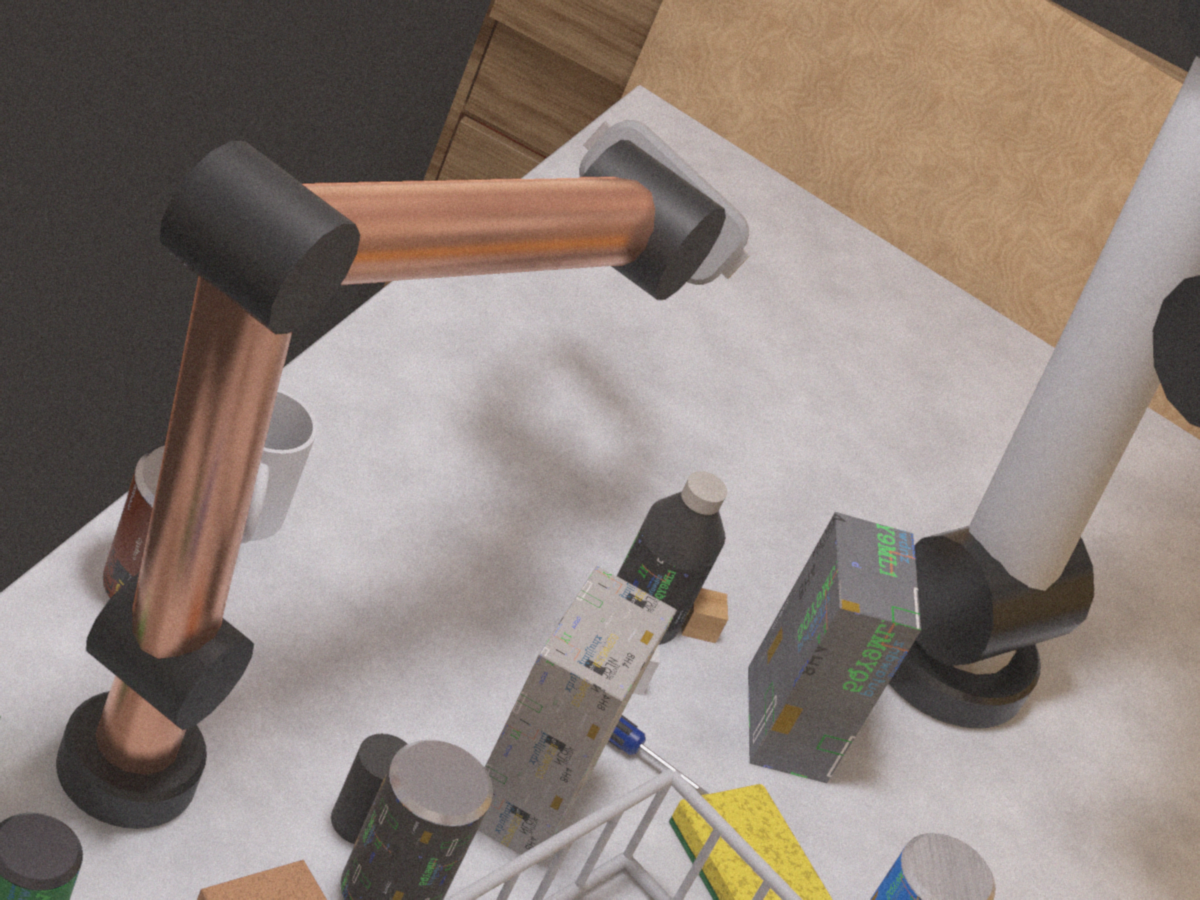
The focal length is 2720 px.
Prompt: how far away is the box at column 833, row 647 from the camera in this shot
[centimeters]
Response: Close to 185 cm.

Prompt: What's the distance from my viewpoint to the bottle at column 678, row 546? [centimeters]
Response: The bottle at column 678, row 546 sits about 192 cm away.

Prompt: From where the camera sits, does the block at column 706, row 616 lie nearer than pixel column 175, row 325?
Response: yes

Prompt: Pixel column 511, row 104 vs pixel column 552, row 282, which is nearer the lens?
Response: The nearer one is pixel column 552, row 282.

Prompt: Roughly how far is the bottle at column 678, row 546 from the box at column 833, row 647 in the actual scene? [centimeters]
Response: I get 14 cm.

Prompt: Need depth of pixel column 547, row 721 from the camera. [centimeters]
Response: Maybe 173 cm.

Prompt: What depth would a depth sensor at the camera report for pixel column 968, row 635? [centimeters]
Response: Around 197 cm.

Prompt: distance from camera to pixel column 758, row 801? [centimeters]
Response: Looks like 188 cm.

